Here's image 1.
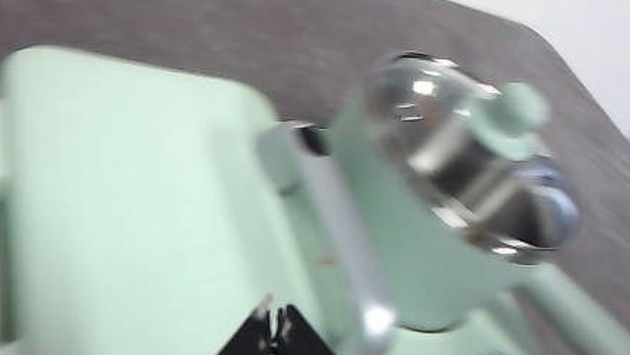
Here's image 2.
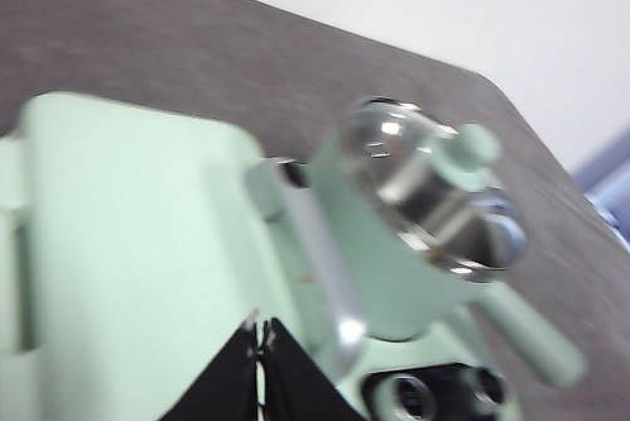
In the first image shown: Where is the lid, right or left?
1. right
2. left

1

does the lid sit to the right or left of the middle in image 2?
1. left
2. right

2

